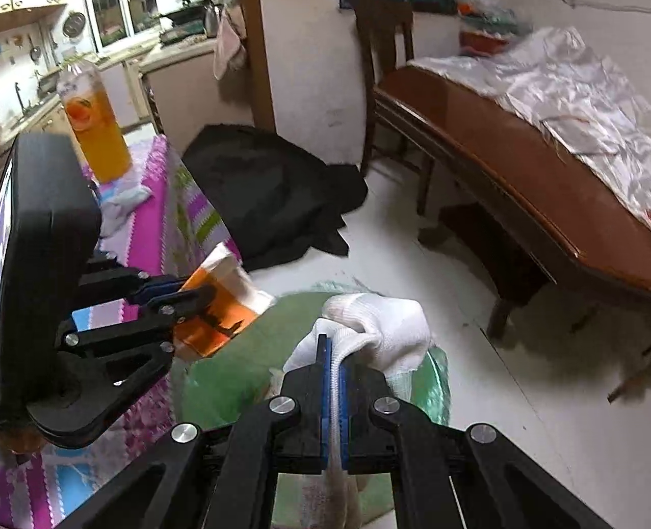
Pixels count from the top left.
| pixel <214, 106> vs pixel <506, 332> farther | pixel <214, 106> |
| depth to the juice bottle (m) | 0.436 |
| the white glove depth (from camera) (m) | 0.140 |
